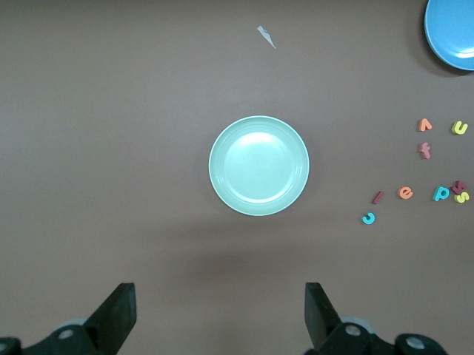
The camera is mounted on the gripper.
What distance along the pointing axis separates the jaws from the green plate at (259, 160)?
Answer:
42.6 cm
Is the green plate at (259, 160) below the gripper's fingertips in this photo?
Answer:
No
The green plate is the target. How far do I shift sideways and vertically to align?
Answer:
Right 5.1 cm; up 6.5 cm
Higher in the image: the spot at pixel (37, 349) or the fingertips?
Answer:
The fingertips
